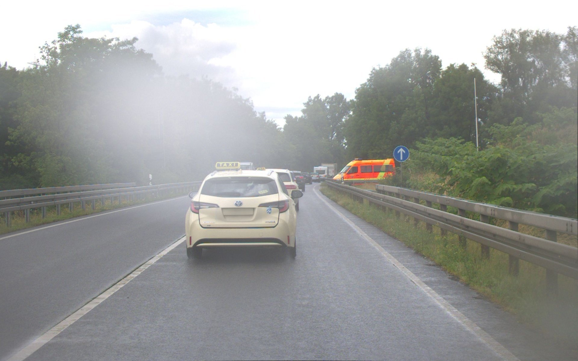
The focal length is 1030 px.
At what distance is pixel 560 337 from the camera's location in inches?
355

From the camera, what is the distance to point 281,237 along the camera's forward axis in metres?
15.4

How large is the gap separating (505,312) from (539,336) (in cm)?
157

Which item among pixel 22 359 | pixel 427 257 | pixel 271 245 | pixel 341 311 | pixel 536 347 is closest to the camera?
pixel 22 359

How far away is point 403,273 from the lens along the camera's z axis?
1479cm

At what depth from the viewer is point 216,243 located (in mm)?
15605

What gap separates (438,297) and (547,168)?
656 inches

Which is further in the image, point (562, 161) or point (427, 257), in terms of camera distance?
point (562, 161)

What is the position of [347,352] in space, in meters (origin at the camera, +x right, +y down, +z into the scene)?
(0.49, 1.42, 8.36)

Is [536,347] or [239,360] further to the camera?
[536,347]

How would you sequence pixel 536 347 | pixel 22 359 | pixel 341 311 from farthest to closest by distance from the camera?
pixel 341 311
pixel 536 347
pixel 22 359

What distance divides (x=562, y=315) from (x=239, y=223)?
640 cm

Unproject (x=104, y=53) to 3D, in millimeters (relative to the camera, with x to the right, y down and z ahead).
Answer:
(-10889, -7308, 61330)

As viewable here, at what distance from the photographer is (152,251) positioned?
18.3 metres

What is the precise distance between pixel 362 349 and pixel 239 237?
7015mm

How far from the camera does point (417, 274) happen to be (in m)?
14.5

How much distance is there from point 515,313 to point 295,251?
560 cm

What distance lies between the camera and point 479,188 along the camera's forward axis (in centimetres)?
2953

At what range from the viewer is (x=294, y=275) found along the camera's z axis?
1557 centimetres

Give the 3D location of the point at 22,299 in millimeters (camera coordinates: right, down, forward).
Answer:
(-3018, 1385, 11746)

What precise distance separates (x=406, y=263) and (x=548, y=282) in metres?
2.92

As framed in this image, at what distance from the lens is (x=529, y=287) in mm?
12174

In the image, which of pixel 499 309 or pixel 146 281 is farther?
pixel 146 281
